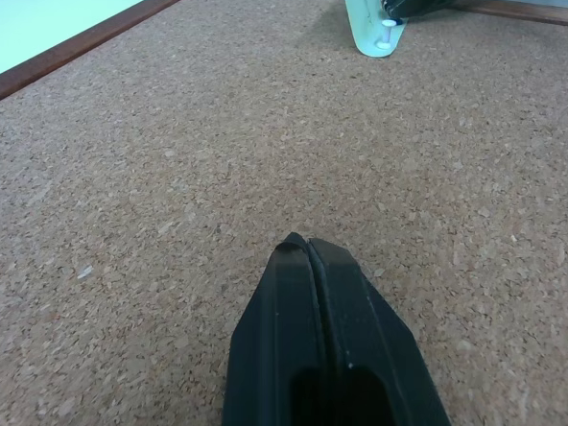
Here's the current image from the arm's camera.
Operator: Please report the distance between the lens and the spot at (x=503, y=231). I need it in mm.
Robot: Around 113 mm.
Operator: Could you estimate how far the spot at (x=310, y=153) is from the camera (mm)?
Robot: Around 138 mm.
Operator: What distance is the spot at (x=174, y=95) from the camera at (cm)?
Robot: Around 16.7 cm.
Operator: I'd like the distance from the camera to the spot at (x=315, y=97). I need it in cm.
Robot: Around 16.3 cm.
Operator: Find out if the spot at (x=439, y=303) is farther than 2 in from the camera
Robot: Yep.
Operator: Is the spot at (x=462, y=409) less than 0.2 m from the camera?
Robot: Yep.
